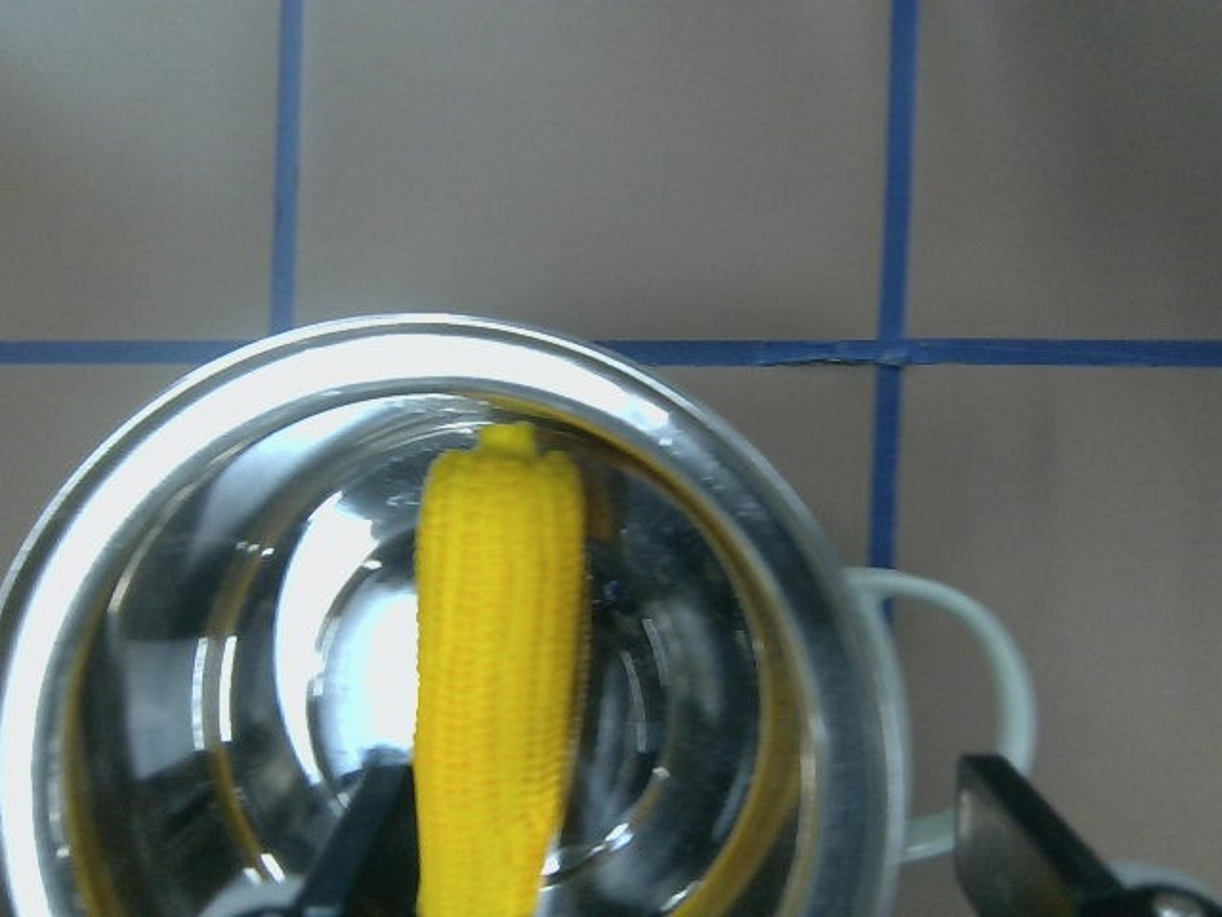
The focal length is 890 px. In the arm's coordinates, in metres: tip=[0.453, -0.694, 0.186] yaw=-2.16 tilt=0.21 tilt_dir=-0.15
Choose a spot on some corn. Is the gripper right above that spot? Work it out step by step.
Corn: at (503, 514)
Spot straight below the gripper: (692, 667)
Offset right in the picture ≈ -0.052 m
Offset up in the picture ≈ 0.052 m
Picture right, in the arm's axes = (cos(yaw), sin(yaw)) = (cos(-2.16), sin(-2.16)) = (-0.556, -0.831)
Picture up, in the arm's axes = (-sin(yaw), cos(yaw)) = (0.831, -0.556)
Move = offset right * picture right + offset up * picture up = -0.052 * (-0.556, -0.831) + 0.052 * (0.831, -0.556) = (0.072, 0.014) m
Target = tip + move = (0.453, -0.694) + (0.072, 0.014) = (0.525, -0.680) m
Distance to move = sqrt(0.072^2 + 0.014^2) = 0.073 m
Lined up (within 0.02 m)? 0.073 >= 0.02, so no
